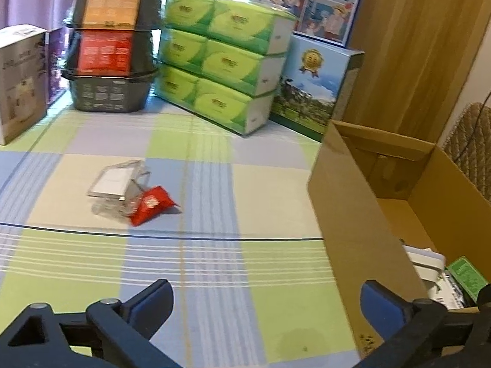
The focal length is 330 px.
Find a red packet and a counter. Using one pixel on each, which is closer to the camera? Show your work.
Red packet: at (151, 204), depth ≈ 40.0 cm
Counter: at (208, 276), depth ≈ 36.3 cm
Comparison: 36.3 < 40.0
Closer to the camera: counter
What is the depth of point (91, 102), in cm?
56.1
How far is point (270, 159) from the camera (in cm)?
58.8
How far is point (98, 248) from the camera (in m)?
0.350
